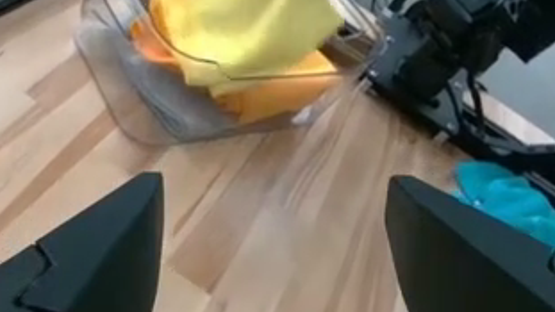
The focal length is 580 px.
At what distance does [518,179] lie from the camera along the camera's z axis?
27.20 inches

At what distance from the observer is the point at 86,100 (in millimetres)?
459

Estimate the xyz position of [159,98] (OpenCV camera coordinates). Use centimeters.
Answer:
(-10.1, -4.9, 48.8)

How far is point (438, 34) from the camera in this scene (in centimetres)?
65.6

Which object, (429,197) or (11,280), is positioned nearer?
(11,280)

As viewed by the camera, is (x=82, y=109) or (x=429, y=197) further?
(x=82, y=109)

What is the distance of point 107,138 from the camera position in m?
0.447

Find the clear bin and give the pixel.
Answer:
[127,61]

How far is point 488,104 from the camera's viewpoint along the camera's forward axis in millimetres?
751

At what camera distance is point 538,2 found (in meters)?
0.617

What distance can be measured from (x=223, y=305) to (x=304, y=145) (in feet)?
0.671

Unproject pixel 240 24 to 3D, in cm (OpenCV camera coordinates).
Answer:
(-3.1, -10.8, 46.3)

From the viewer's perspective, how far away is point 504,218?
0.597 meters

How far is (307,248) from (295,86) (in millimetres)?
136

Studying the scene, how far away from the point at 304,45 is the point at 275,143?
0.108 metres

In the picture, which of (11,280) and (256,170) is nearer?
(11,280)

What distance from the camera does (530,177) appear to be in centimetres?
71.2

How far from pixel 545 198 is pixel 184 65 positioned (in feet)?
1.400
